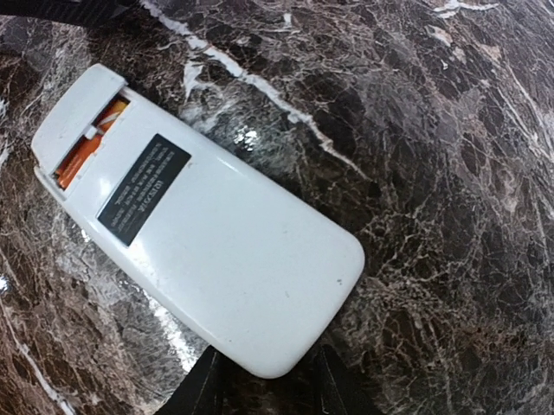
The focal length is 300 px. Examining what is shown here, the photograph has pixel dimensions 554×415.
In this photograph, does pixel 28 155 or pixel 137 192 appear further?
pixel 28 155

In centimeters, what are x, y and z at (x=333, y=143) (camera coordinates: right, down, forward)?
(2.5, -2.5, 11.2)

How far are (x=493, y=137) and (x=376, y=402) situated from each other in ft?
0.42

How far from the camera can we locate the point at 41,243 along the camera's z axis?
4.31 inches

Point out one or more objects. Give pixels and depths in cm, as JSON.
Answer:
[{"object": "dark label", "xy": [143, 190], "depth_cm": 9.3}]

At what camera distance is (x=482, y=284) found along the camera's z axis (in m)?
0.10

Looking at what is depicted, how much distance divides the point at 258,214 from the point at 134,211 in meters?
0.04

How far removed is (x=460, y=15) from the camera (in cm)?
12.5

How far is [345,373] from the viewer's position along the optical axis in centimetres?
7.2

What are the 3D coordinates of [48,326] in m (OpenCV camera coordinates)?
(-0.100, 0.054, 0.102)

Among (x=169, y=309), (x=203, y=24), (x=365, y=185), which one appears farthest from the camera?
(x=203, y=24)

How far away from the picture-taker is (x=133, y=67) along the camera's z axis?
0.12m

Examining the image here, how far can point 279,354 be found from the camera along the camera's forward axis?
0.08 m

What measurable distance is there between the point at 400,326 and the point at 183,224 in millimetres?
85

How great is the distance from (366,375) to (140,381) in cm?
8.7

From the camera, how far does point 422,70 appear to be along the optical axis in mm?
118

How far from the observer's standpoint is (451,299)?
3.84 inches

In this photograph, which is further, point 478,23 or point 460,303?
point 478,23
